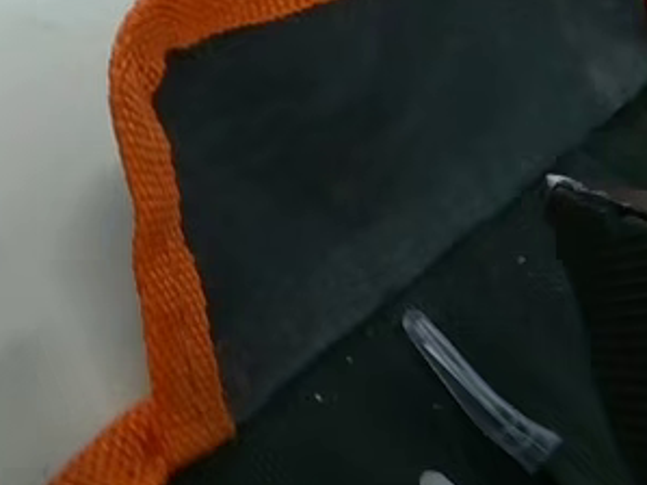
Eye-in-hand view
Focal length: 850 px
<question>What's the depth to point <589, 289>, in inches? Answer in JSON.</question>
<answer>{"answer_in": 3.9}</answer>
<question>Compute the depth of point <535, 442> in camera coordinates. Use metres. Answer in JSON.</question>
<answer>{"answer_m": 0.122}</answer>
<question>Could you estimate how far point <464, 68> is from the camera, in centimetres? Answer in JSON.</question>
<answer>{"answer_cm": 14.4}</answer>
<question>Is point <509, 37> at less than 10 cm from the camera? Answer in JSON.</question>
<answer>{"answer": false}</answer>
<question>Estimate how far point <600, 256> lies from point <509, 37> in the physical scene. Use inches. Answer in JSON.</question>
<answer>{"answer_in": 2.6}</answer>
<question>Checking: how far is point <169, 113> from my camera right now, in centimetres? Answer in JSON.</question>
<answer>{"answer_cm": 11.1}</answer>
